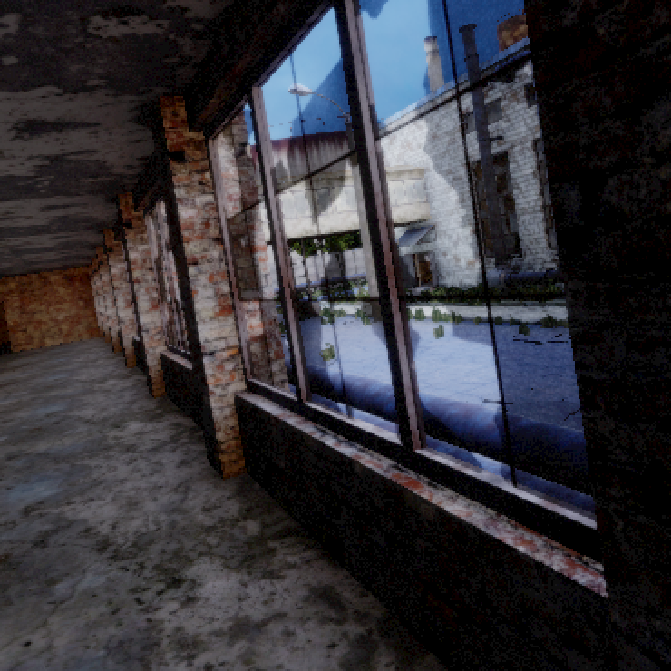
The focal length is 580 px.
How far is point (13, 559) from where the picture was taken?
399cm

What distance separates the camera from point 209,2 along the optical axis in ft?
10.2

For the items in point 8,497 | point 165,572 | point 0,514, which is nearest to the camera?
point 165,572

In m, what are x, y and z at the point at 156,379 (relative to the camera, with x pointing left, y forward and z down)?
(2.79, 9.00, 0.66)

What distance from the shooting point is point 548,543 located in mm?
1869

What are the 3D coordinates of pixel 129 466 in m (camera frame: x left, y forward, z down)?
(2.01, 5.67, 1.26)

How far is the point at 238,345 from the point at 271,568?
6.63ft

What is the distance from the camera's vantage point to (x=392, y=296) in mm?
2473

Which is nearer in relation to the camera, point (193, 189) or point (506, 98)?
point (193, 189)

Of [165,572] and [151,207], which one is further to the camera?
[151,207]

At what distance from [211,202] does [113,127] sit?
136 centimetres

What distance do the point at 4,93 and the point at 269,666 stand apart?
3961 mm

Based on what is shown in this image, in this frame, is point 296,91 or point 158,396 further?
point 296,91

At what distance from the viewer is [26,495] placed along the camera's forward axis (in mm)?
5270

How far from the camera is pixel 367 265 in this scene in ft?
81.7

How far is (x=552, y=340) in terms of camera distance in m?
15.2

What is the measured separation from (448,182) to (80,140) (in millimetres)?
29532

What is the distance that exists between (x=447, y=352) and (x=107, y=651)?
1347 cm

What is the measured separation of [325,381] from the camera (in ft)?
27.3

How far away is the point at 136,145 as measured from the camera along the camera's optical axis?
234 inches

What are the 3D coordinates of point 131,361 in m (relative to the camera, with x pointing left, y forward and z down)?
(4.66, 13.10, 0.55)

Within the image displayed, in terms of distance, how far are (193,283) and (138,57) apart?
1.77 m

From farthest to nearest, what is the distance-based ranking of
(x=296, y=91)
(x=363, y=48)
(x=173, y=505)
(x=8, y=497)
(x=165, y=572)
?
(x=296, y=91), (x=8, y=497), (x=173, y=505), (x=165, y=572), (x=363, y=48)
